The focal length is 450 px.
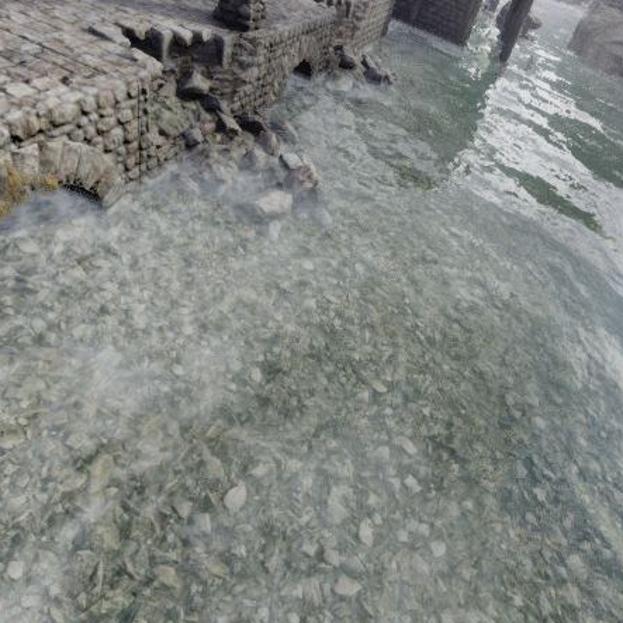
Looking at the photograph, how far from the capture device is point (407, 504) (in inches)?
197

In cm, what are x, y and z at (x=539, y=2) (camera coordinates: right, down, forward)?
(2525, -3420, 4674)

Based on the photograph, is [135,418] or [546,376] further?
[546,376]

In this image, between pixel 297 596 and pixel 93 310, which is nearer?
pixel 297 596

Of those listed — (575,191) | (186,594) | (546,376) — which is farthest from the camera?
(575,191)

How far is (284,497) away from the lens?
4.71 m

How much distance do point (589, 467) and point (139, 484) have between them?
5787 millimetres

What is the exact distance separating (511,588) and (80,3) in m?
10.4

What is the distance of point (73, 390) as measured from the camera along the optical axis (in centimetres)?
486

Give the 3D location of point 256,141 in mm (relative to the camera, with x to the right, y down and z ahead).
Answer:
(-1008, -3270, 8732)

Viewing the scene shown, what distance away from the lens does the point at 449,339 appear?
7.07m

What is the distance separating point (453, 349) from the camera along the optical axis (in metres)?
6.90

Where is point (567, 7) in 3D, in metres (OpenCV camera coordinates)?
(29.82, -35.33, 48.85)

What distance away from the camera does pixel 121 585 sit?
3.89 metres

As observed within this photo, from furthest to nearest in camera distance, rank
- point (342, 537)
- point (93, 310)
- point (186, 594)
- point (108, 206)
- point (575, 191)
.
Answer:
point (575, 191)
point (108, 206)
point (93, 310)
point (342, 537)
point (186, 594)

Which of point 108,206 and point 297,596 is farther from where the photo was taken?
point 108,206

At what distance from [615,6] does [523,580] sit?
7266 cm

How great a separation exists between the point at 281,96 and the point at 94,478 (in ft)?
32.2

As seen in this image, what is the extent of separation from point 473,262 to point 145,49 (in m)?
6.96

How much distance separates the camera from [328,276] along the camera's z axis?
7.25 metres

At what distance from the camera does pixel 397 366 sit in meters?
6.37

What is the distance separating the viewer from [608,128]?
20.4 m

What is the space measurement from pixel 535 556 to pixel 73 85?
757cm
